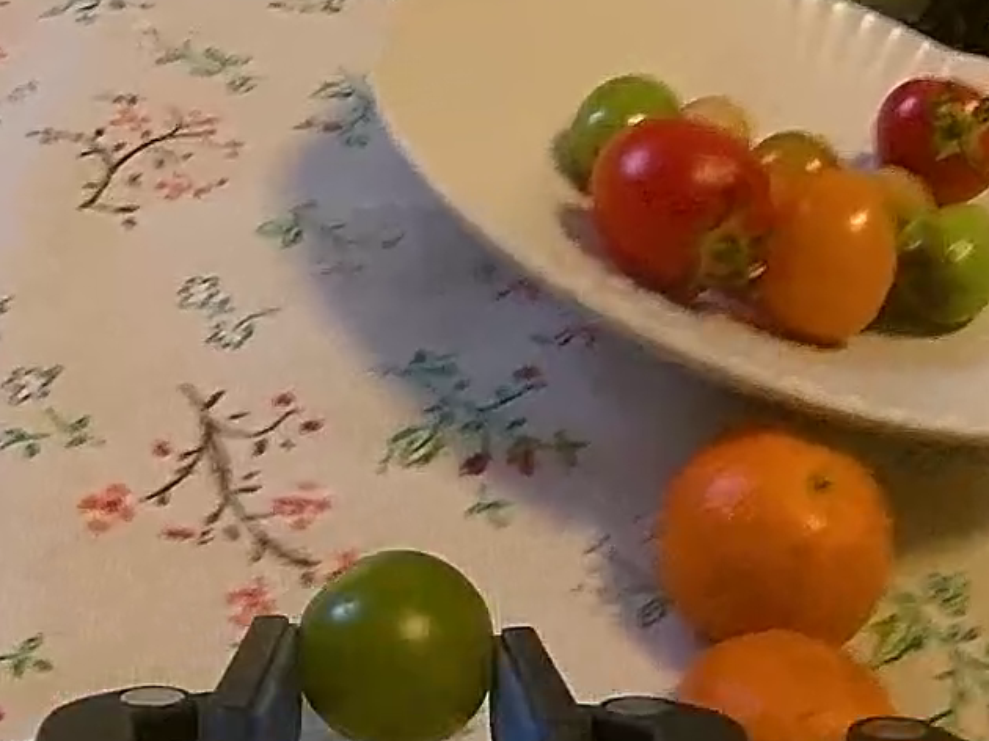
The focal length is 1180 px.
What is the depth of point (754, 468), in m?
0.193
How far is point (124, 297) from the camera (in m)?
0.253
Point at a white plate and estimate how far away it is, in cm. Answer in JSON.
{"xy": [501, 41], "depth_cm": 30.2}
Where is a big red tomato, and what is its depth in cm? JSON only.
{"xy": [683, 204], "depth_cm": 23.2}
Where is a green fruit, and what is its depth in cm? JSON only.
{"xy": [396, 642], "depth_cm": 14.1}
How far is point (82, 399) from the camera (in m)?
0.229
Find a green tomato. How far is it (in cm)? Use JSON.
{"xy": [955, 253], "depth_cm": 25.3}
